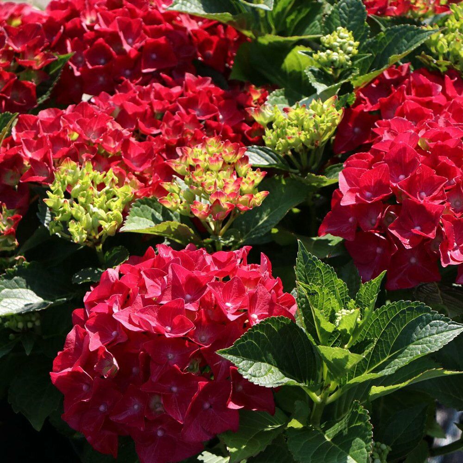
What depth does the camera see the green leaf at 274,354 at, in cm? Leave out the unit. 65.9
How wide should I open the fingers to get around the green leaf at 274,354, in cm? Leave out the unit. 4.9
